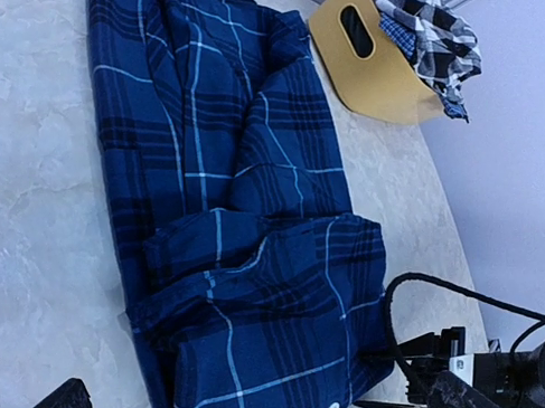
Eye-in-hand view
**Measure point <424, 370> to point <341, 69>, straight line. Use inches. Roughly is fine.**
15

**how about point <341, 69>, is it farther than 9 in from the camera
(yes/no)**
yes

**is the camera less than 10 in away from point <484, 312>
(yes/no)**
no

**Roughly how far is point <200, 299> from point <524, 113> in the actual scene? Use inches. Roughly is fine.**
30

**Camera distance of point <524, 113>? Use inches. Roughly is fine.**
27

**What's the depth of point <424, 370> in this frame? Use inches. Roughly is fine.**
12

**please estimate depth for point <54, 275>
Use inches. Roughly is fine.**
8

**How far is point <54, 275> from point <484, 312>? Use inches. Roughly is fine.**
33

